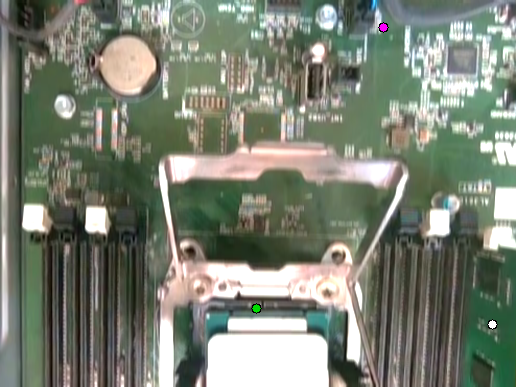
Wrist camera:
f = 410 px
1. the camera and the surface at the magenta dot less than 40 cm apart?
Yes.
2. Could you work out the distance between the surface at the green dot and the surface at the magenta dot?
Approximately 11.5 cm.
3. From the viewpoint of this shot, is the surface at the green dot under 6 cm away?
No.
